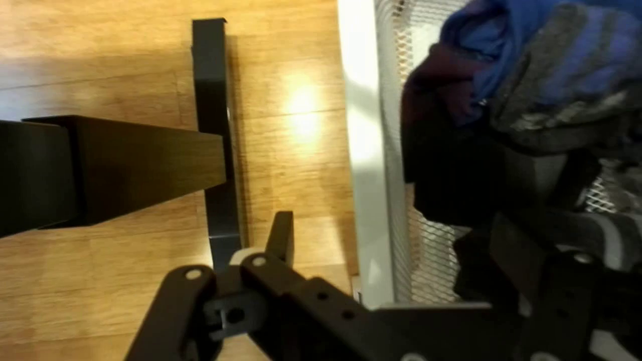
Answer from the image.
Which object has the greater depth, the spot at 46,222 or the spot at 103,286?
the spot at 103,286
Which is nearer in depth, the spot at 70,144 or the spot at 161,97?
the spot at 70,144
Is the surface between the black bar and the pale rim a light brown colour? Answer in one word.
Yes
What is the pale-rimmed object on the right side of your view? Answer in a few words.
A mesh basket
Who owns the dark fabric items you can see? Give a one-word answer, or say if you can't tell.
I can't tell who owns them from the photo.
